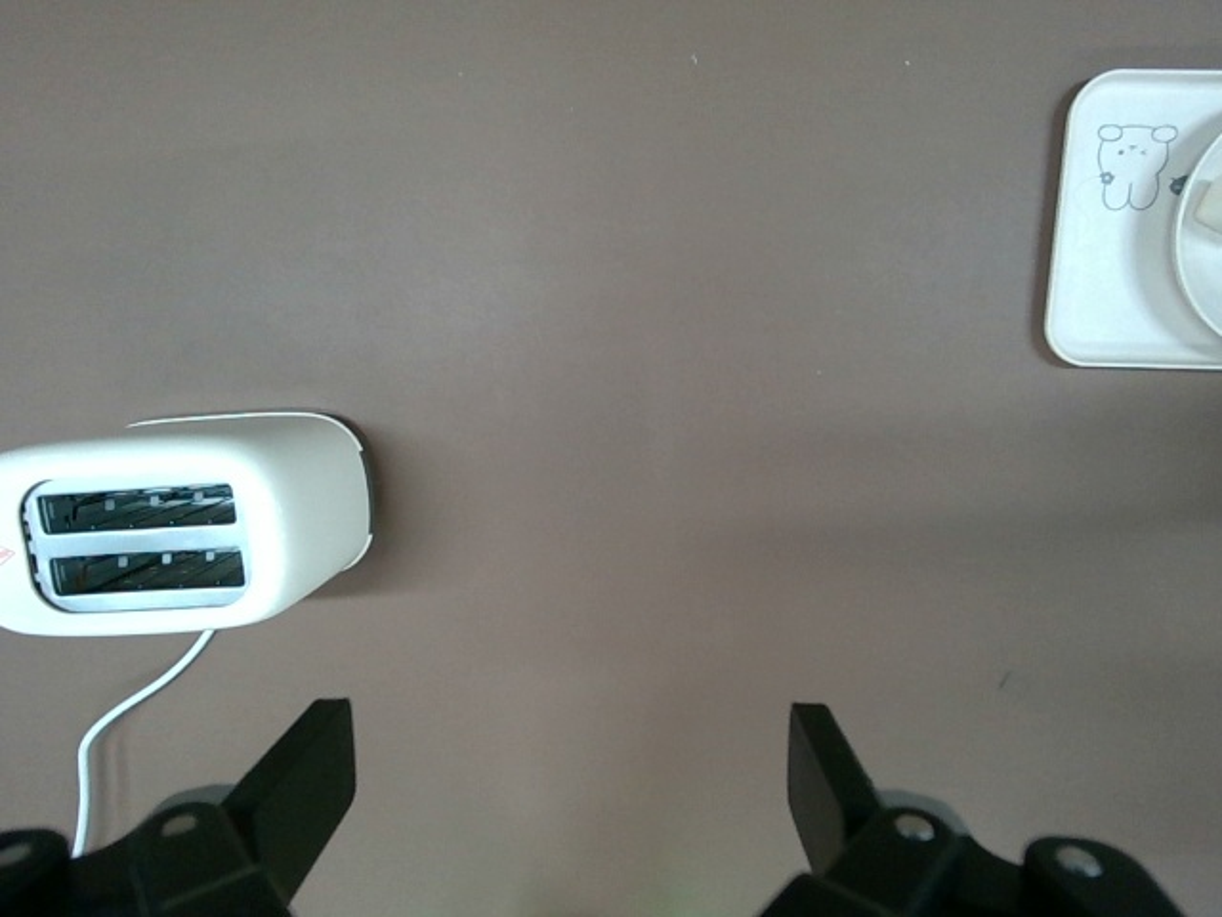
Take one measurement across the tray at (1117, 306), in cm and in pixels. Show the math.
True size ≈ 22.4 cm
Edge pixels: (1132, 367), (1139, 71)
Size in the image = √((1139 - 1132)² + (367 - 71)²) = 296 px
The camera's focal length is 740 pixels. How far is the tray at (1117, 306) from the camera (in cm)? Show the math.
Distance = focal length · true size / size in the image = 740 · 22.4 / 296 = 56.0 cm
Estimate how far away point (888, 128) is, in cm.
57.2
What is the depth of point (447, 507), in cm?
62.6
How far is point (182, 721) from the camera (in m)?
0.66
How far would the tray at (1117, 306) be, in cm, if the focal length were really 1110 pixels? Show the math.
Distance = focal length · true size / size in the image = 1110 · 22.4 / 296 = 84.0 cm
